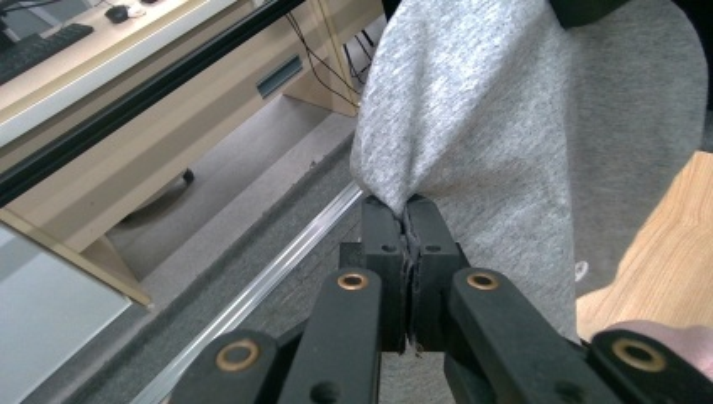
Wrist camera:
Relative to the camera, pixel column 187, row 69 sits at a depth of 79.3 cm.
From the viewpoint of this photo, pixel column 184, row 159 is 121.6 cm away.
Of pixel column 417, row 172 and pixel column 142, row 138, the one sitting further away is pixel column 142, row 138.
The distance between the lens and pixel column 370, row 175 is 10.6 cm.
Relative to the camera, pixel column 98, row 288 sits at a depth of 114.4 cm.
The z-distance from the camera to pixel column 148, row 356 is 116.7 cm.
Pixel column 142, row 138 and pixel column 98, row 288 sit about 49.7 cm from each other.
